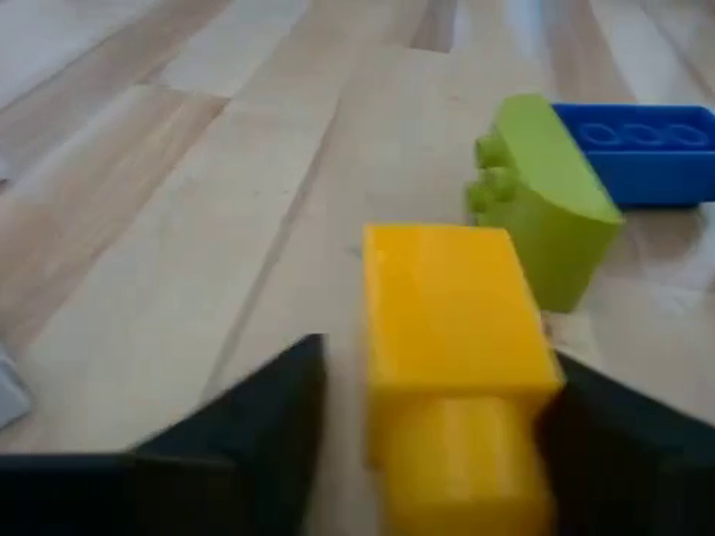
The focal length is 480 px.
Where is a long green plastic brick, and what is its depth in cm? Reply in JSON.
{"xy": [538, 195], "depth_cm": 11.3}
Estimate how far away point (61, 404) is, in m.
0.101
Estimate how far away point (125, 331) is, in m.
0.115
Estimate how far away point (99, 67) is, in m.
0.209
